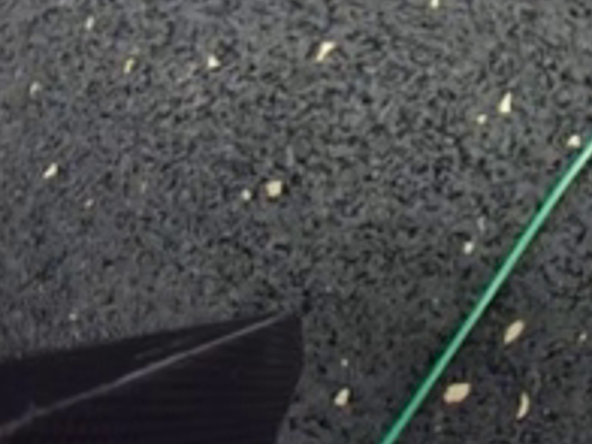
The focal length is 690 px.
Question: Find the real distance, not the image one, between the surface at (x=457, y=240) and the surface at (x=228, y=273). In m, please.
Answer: 0.057 m

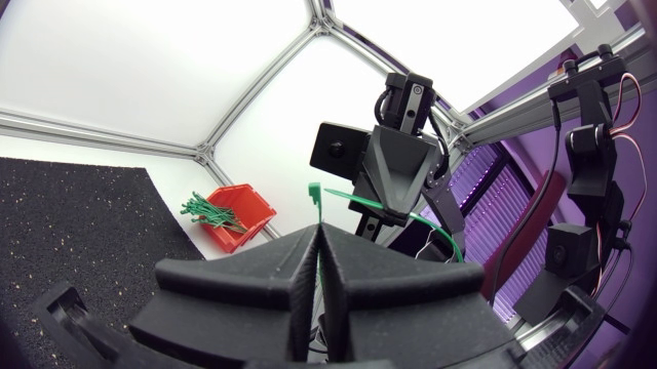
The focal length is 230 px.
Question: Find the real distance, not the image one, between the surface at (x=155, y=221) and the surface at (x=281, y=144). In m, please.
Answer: 0.545 m

